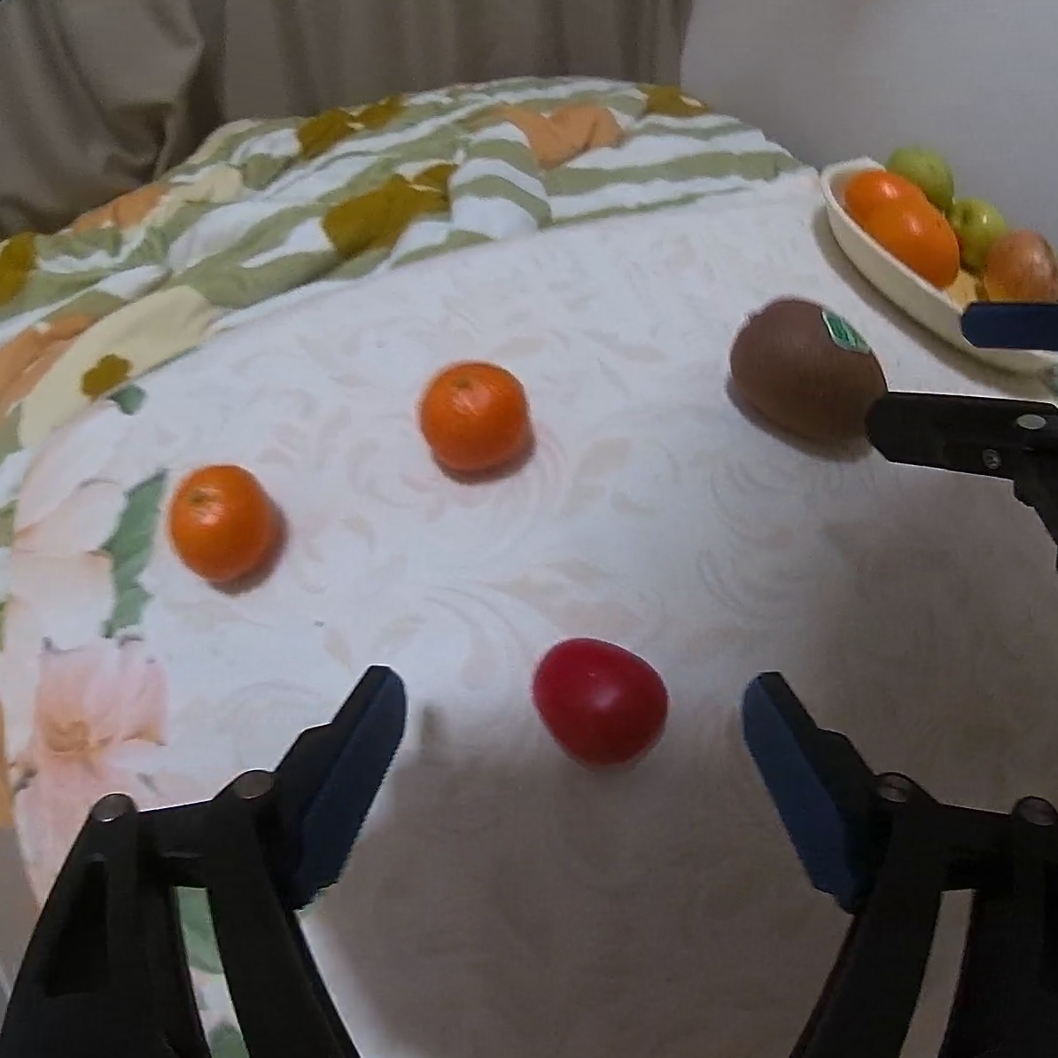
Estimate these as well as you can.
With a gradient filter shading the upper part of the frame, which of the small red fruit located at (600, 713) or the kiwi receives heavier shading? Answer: The kiwi.
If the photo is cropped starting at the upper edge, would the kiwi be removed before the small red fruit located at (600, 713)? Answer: Yes.
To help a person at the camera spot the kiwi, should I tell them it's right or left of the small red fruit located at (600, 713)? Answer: Right.
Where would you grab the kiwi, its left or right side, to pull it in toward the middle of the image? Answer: Left.
